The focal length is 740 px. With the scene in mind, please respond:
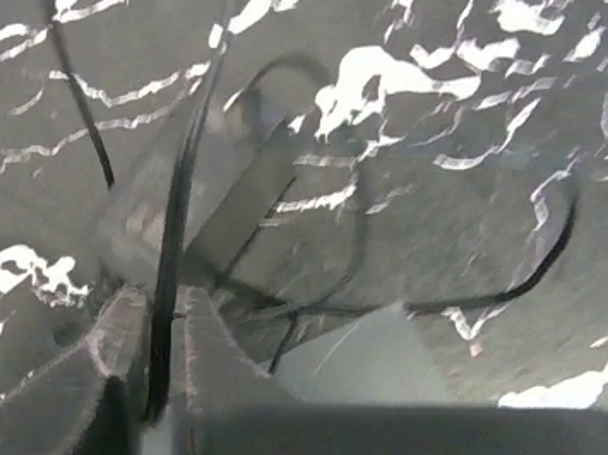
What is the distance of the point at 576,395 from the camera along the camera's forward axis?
238mm

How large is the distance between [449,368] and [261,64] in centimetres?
13.2

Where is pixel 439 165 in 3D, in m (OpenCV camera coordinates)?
(0.046, -0.022, 0.267)

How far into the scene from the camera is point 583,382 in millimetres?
239

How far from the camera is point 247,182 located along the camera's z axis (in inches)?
9.73

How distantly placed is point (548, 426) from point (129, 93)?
0.272 metres

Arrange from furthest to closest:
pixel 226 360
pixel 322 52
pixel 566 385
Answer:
1. pixel 322 52
2. pixel 566 385
3. pixel 226 360

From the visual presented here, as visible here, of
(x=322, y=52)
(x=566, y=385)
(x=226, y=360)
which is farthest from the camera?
(x=322, y=52)

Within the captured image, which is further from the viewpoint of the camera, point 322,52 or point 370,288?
point 322,52

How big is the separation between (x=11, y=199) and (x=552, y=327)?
0.198 m

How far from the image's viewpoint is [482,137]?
26.9 cm

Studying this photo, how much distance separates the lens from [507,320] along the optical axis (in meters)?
0.247

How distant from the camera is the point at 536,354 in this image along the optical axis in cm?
24.3

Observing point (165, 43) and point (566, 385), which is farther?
point (165, 43)

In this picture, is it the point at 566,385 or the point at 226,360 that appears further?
the point at 566,385

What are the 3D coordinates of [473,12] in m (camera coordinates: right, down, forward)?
(0.062, -0.080, 0.286)

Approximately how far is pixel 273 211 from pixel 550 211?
92mm

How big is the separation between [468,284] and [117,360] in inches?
6.70

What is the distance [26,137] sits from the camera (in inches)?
11.27

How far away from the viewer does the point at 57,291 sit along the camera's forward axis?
0.865ft

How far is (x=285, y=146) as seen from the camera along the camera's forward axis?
0.891 feet

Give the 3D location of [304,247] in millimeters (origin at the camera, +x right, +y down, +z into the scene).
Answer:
(-1, 7, 261)

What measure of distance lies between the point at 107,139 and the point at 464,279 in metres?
0.142
